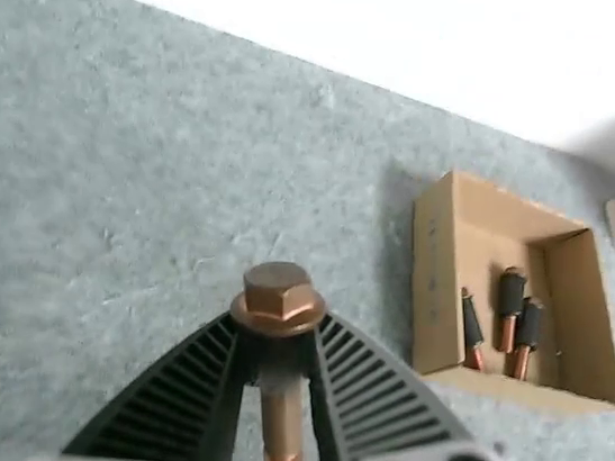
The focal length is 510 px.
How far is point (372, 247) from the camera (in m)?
0.394
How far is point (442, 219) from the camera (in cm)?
38.2
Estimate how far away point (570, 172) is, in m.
0.548
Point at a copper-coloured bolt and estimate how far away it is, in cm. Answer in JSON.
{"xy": [279, 300], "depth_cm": 11.4}
